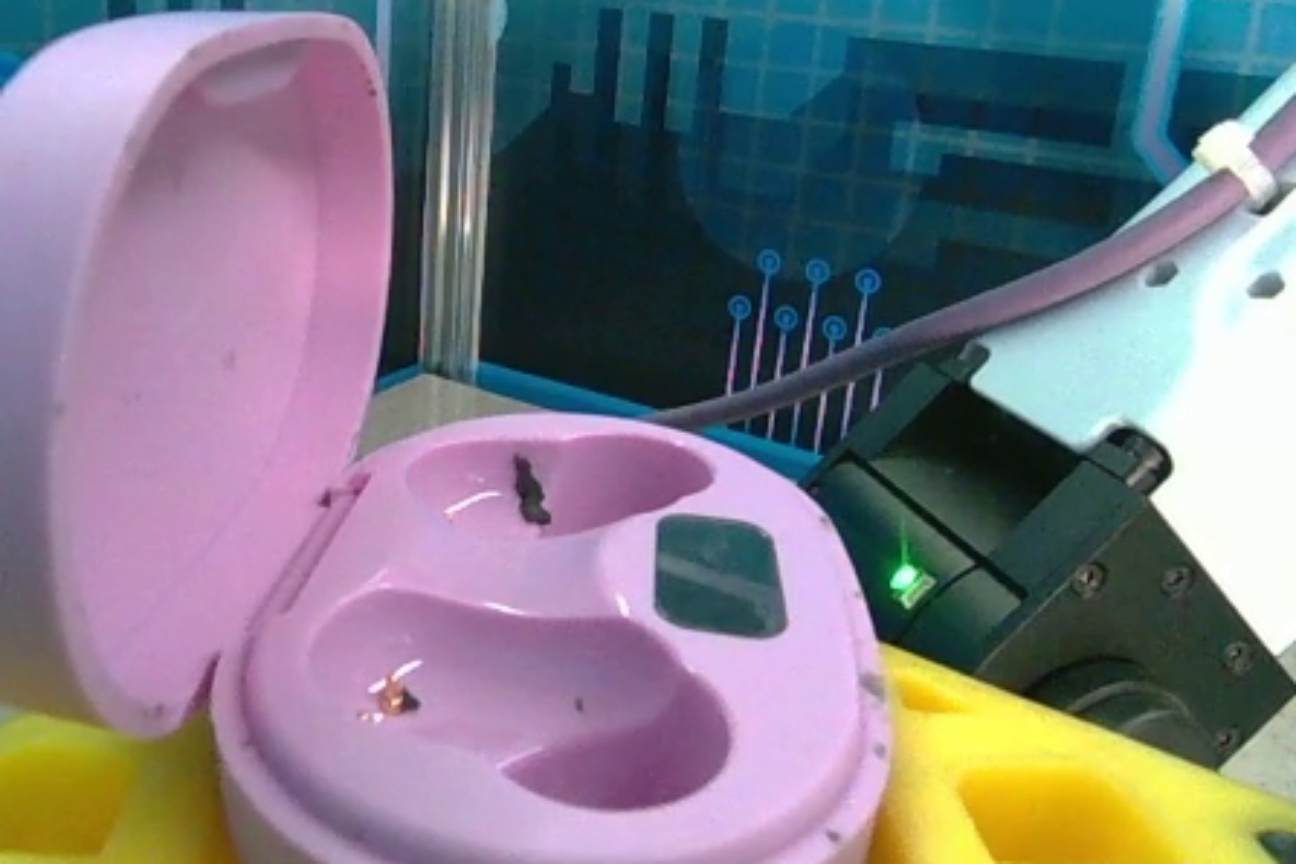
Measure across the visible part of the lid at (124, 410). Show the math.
True size ≈ 3.7 cm
Opposite edges: (55, 712), (215, 17)
Size in the image = √((215 - 55)² + (712 - 17)²) = 713 px
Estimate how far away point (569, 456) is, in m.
0.10
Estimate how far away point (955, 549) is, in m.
0.20
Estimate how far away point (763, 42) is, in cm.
80.2
